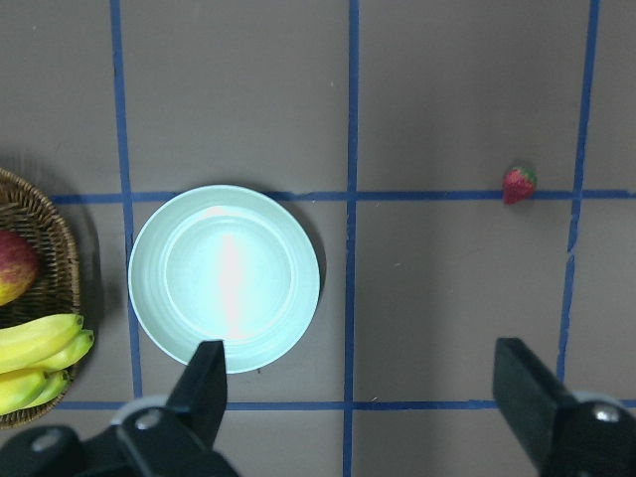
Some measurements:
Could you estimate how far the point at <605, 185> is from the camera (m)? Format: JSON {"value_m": 0.486}
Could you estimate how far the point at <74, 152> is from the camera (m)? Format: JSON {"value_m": 0.480}
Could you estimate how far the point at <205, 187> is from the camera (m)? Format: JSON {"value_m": 0.459}
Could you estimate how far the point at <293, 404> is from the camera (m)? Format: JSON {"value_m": 0.524}
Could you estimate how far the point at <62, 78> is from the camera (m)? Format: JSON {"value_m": 0.468}
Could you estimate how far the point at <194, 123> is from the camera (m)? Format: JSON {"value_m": 0.476}
